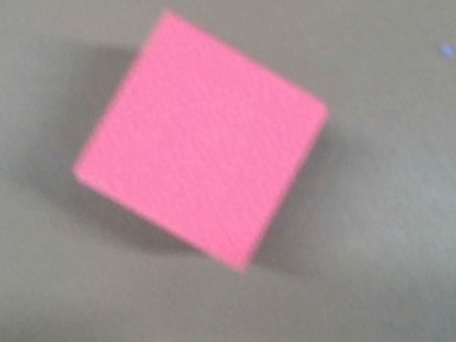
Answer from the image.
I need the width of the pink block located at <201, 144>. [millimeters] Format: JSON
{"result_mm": 61}

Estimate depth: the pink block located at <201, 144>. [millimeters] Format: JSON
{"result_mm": 215}

